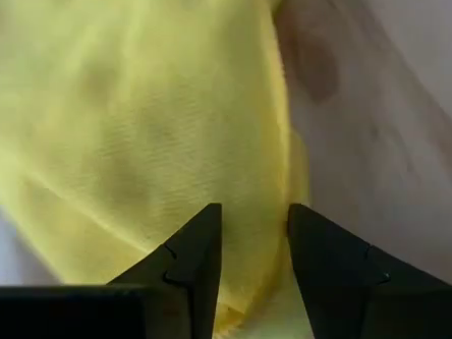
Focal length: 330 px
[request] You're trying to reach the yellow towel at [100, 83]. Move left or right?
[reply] Left
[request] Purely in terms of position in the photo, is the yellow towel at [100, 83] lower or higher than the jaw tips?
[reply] Higher
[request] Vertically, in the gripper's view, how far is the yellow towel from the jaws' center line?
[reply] Up: 0.039 m
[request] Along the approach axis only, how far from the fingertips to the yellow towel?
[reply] 0.045 m
